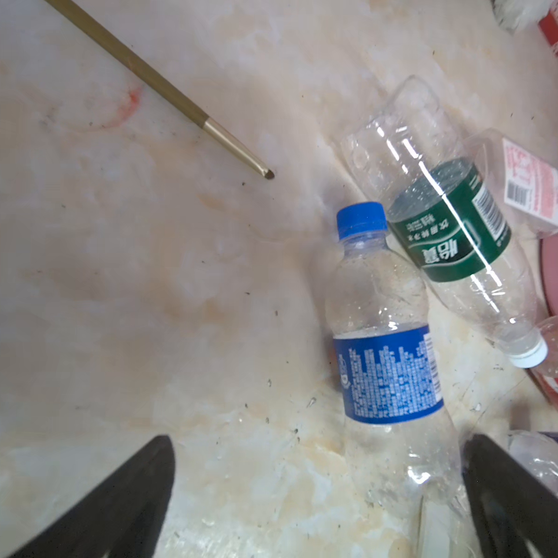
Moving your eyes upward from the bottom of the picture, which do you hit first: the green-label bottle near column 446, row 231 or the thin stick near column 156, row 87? the green-label bottle
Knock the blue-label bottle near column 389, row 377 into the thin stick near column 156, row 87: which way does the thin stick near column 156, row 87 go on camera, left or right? left
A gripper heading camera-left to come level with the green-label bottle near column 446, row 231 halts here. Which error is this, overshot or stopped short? overshot
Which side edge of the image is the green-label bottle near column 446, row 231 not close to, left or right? left
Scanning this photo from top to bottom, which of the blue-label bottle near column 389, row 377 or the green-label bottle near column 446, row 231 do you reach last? the blue-label bottle
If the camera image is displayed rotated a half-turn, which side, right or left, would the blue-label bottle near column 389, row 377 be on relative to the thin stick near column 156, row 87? left
